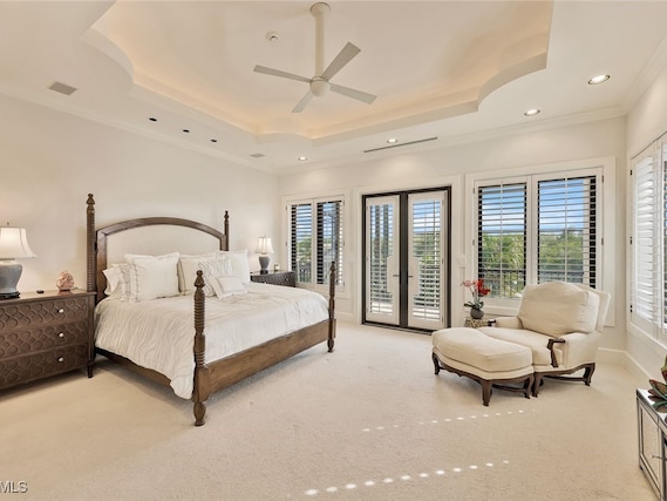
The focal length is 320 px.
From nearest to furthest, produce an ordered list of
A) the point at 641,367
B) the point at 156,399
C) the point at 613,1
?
the point at 613,1, the point at 156,399, the point at 641,367

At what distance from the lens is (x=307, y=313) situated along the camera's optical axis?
12.3ft

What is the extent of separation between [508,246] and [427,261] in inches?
44.3

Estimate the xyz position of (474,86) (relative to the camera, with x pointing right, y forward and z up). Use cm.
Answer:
(163, 373, 190)

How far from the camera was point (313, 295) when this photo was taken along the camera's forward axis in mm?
4024

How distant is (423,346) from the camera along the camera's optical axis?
172 inches

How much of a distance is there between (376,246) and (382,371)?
2440mm

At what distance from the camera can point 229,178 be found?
17.8ft

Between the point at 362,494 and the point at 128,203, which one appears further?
the point at 128,203

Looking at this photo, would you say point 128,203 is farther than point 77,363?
Yes

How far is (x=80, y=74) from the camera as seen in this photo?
9.20 feet

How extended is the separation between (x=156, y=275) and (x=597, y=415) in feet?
14.4

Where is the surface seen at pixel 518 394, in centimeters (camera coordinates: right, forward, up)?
(170, 298, -133)

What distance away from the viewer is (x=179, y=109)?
12.2ft

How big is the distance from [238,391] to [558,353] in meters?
2.98

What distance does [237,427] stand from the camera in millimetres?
2369

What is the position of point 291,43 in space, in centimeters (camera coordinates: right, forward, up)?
(-40, 292, 192)

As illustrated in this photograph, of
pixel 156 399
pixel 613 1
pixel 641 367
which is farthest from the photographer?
pixel 641 367

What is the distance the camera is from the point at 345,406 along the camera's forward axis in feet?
8.94

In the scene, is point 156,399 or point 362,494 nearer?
point 362,494

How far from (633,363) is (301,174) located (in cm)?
541

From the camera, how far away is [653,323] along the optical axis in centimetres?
304

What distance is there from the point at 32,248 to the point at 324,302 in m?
3.24
